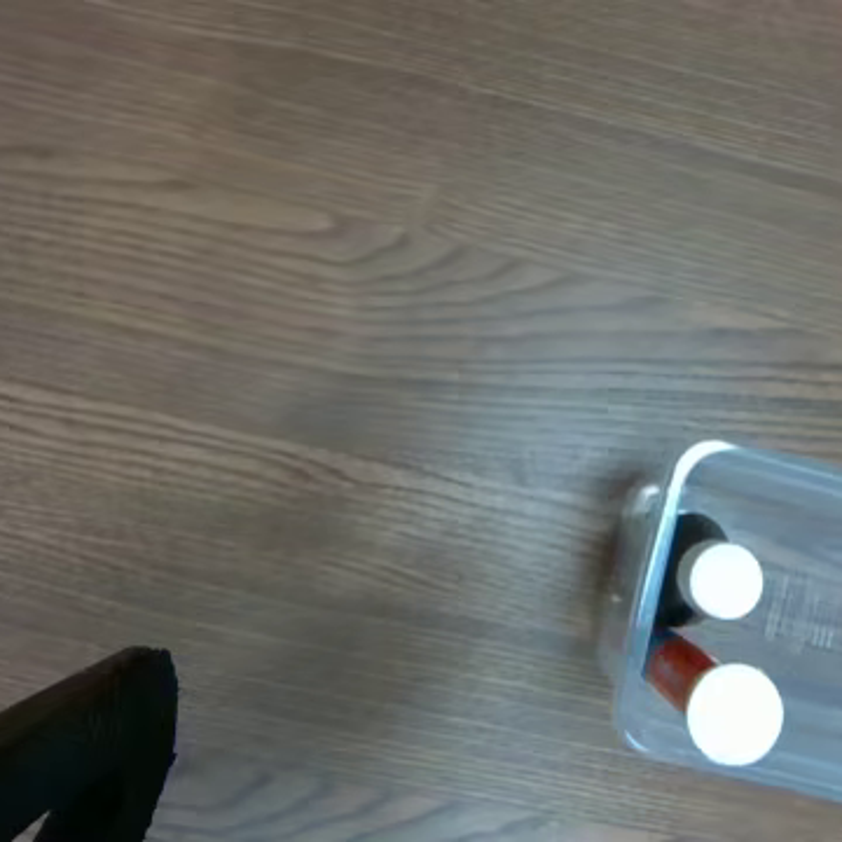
- How much more forward travel do the fingers need to be level with the bottles seen at (726, 679)? I need it in metres.
- 0.130 m
- Could you tell me how far to the left or right the bottles seen at (726, 679) is from the fingers? I need it in metres.
- 0.067 m to the right
